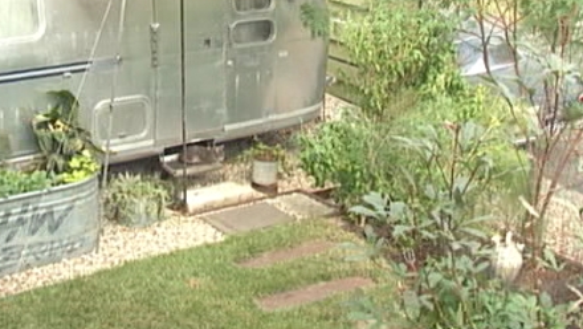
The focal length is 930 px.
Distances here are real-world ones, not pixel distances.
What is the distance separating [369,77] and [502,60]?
1739 millimetres

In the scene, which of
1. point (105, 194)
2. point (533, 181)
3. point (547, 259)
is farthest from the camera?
point (105, 194)

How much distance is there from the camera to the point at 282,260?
7278 mm

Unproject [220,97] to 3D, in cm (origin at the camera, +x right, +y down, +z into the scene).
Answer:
(-66, -62, 860)

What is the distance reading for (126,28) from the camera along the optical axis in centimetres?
788

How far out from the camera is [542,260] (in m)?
5.34

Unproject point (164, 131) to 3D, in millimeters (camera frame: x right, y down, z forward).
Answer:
(-1139, -292, 8341)

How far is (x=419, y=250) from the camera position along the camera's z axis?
235 inches

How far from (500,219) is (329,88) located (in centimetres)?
426

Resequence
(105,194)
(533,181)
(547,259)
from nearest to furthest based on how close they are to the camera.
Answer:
(547,259)
(533,181)
(105,194)

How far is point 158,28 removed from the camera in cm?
805

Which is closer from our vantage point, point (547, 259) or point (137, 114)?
point (547, 259)

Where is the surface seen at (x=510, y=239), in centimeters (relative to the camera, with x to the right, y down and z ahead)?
(139, 47, 603)

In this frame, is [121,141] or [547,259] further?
[121,141]

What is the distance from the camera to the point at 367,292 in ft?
21.9

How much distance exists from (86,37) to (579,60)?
392 cm

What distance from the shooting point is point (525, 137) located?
651 centimetres

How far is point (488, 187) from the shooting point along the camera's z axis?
6.07m

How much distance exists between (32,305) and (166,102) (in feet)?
8.09

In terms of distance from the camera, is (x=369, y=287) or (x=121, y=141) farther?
(x=121, y=141)

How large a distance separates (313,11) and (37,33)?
8.66 feet

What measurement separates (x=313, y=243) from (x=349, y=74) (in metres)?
1.81

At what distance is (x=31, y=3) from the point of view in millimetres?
7364
